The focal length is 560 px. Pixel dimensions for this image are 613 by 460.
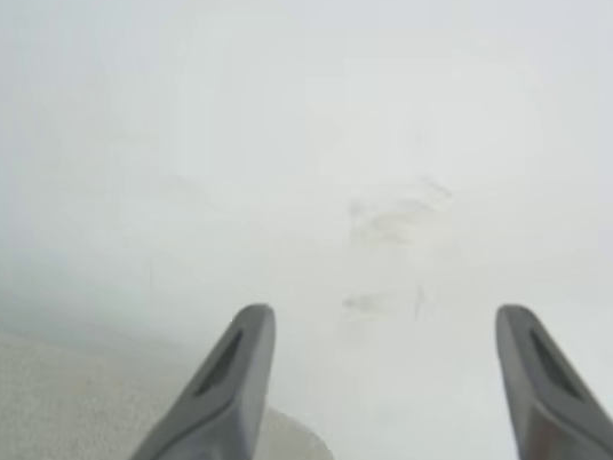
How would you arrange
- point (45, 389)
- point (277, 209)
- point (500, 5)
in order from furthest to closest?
point (277, 209), point (500, 5), point (45, 389)

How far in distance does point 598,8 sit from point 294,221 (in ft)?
1.020

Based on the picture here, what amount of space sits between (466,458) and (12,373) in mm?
615

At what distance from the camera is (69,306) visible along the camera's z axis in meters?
0.580

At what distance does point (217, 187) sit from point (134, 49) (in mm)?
125

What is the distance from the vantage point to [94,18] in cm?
44.3

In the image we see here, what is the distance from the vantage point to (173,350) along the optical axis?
0.613 metres

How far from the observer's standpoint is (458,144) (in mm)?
495

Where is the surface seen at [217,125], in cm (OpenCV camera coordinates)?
(-7.2, -8.6, 48.6)

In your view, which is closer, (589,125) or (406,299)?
(589,125)

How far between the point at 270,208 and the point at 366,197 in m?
0.089

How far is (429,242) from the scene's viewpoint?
0.548m

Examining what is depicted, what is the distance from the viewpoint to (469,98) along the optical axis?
474 millimetres

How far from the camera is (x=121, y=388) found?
0.363 m

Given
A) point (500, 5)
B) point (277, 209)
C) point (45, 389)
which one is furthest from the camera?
point (277, 209)

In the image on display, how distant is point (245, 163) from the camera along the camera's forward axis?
50.3cm

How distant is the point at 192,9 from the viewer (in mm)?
440

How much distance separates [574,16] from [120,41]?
0.352m

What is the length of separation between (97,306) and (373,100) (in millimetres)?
339

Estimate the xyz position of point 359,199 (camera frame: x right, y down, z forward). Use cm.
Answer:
(5.0, -2.8, 52.2)

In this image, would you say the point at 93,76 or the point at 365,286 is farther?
the point at 365,286

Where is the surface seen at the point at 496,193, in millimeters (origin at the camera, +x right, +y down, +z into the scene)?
(181, -36, 522)

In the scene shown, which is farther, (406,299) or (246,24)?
(406,299)
